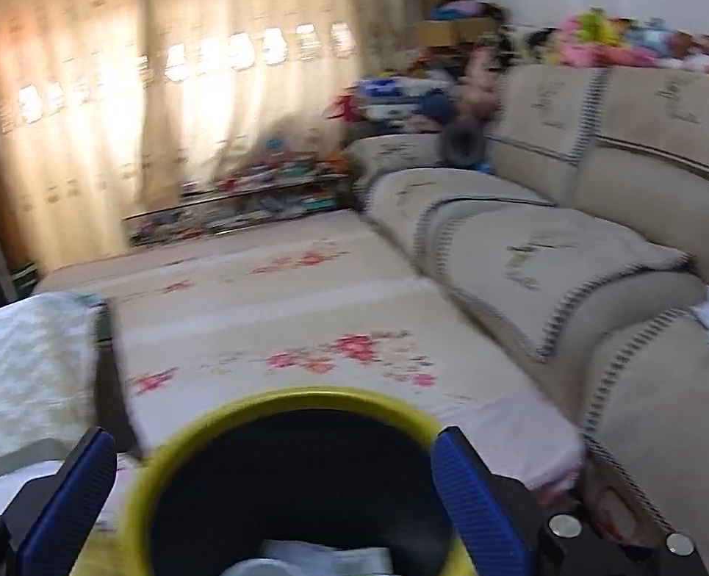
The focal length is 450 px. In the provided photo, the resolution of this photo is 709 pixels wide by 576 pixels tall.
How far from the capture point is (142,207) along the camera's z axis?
2.58 meters

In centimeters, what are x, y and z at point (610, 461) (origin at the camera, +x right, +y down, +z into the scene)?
(49.4, 30.6, 70.2)

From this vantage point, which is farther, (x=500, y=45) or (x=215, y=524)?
(x=500, y=45)

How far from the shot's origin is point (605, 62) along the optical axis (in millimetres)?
1399

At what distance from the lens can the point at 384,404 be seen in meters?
0.33

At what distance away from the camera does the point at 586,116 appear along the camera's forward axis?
1454mm

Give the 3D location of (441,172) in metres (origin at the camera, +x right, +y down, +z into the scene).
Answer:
(0.370, -0.479, 1.825)

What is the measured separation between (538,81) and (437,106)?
1.907ft

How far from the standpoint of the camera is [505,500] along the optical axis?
85 mm

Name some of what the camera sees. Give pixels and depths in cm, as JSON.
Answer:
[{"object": "long beige sofa", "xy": [609, 246], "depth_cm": 102.7}, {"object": "flowered mat", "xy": [278, 319], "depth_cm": 145.6}, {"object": "yellow-rimmed bin", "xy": [308, 398], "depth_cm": 34.7}]

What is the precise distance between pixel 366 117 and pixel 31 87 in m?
2.03

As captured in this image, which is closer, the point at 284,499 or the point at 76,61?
the point at 284,499

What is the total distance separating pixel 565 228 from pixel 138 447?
1160mm

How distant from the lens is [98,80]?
220.0cm

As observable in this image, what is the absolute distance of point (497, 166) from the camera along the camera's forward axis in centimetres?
196.8

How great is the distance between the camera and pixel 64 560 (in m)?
0.07

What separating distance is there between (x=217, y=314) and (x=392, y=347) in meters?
0.65

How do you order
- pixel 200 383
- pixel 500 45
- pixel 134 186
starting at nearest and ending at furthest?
pixel 200 383, pixel 500 45, pixel 134 186
